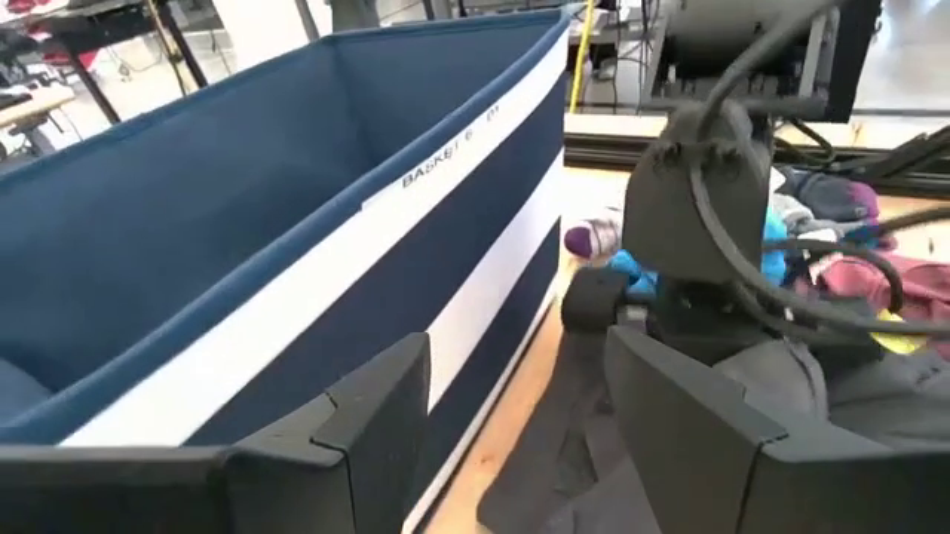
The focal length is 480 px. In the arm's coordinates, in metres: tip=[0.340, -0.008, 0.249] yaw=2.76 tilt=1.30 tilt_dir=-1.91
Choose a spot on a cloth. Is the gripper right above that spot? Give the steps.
Cloth: pixel (849, 276)
Spot straight below the gripper: below the image
Error right in the image ≈ 0.270 m
Error up in the image ≈ 0.241 m
Image right, in the arm's axes = (cos(yaw), sin(yaw)) = (cos(2.76), sin(2.76)) = (-0.928, 0.372)
Image up, in the arm's axes = (-sin(yaw), cos(yaw)) = (-0.372, -0.928)
Move = error right · image right + error up · image up = 0.270 · (-0.928, 0.372) + 0.241 · (-0.372, -0.928) = (-0.340, -0.123) m
New position = tip + move = (0.340, -0.008) + (-0.340, -0.123) = (0.000, -0.131) m
Length of the move = √((-0.340)² + (-0.123)²) = 0.362 m
Lined up (within 0.02 m)? 0.362 ≥ 0.02, so no
